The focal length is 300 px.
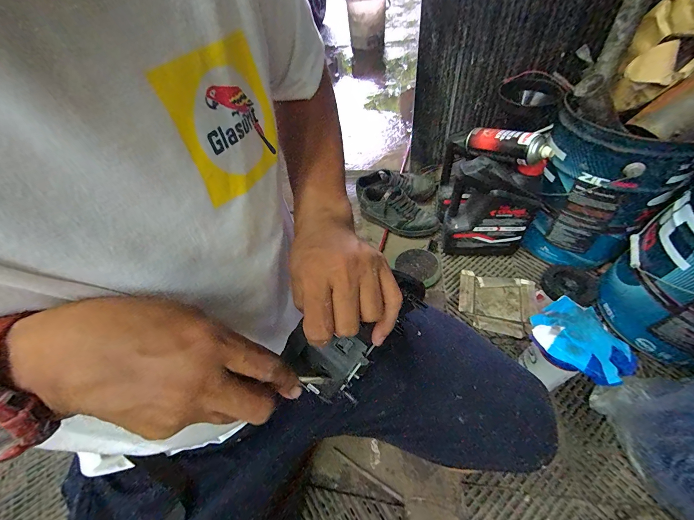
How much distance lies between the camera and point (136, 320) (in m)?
0.181

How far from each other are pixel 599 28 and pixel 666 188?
38.1 centimetres

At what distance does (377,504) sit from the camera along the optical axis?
0.548m

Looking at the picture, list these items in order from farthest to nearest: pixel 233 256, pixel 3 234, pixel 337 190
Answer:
pixel 337 190, pixel 233 256, pixel 3 234

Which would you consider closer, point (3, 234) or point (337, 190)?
point (3, 234)

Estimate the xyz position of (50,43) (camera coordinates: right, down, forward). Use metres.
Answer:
(-0.127, -0.092, 0.128)

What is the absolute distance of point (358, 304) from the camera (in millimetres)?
234

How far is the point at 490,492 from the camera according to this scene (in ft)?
1.790

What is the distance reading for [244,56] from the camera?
0.213m

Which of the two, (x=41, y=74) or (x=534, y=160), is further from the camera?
(x=534, y=160)

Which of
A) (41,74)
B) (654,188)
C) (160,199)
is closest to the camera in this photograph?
(41,74)

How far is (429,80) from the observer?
88.0 cm

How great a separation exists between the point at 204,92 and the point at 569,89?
2.456ft

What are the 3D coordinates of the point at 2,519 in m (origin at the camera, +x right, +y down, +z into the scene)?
(-0.667, 0.503, 0.582)

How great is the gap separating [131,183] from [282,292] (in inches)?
6.96

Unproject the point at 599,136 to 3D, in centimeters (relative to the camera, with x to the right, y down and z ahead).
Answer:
(49.0, -23.9, 58.5)

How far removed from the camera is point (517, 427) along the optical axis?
342 mm

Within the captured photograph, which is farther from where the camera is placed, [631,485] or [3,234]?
[631,485]

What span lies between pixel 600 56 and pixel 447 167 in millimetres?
388

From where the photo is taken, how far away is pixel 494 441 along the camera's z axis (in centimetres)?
34.3

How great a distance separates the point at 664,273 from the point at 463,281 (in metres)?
0.383

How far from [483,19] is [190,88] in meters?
0.893

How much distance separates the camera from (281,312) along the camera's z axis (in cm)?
32.9
